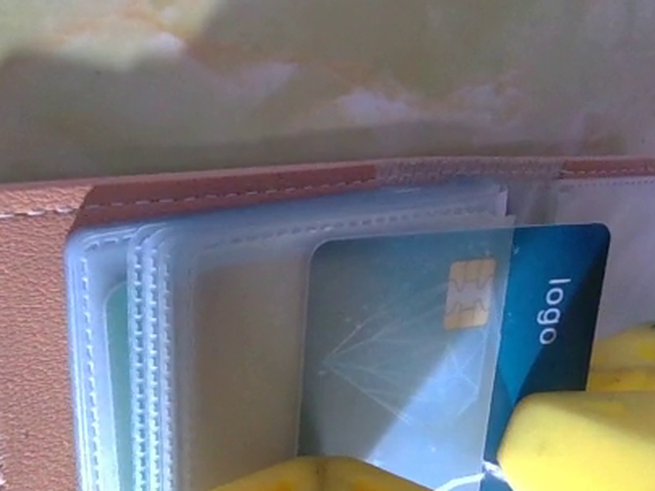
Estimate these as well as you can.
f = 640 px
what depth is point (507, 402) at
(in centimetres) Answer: 10.8
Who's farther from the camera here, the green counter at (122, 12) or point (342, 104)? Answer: point (342, 104)
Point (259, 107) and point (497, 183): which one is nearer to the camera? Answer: point (259, 107)
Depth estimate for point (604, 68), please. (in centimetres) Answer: 13.0
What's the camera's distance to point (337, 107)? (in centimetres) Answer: 9.3
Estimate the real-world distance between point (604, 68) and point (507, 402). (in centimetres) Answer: 7.1
